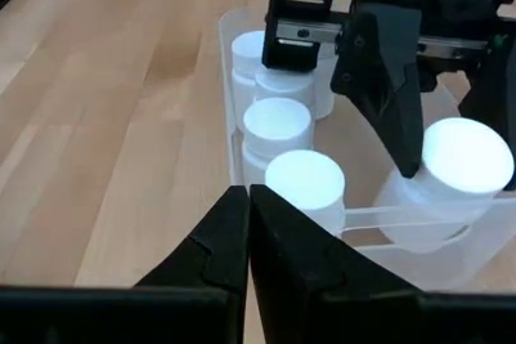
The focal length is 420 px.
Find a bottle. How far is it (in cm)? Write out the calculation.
Location: (304, 174)
Opposite edges: (278, 156), (344, 206)
Span in the image = sqrt((344 - 278)^2 + (206 - 156)^2) = 83 px
Actual span: about 3.8 cm
Distance from the camera = focal length * actual span / span in the image = 420 * 3.8 / 83 = 19.2 cm
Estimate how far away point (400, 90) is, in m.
0.186
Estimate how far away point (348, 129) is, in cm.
32.2
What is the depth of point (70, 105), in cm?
38.3
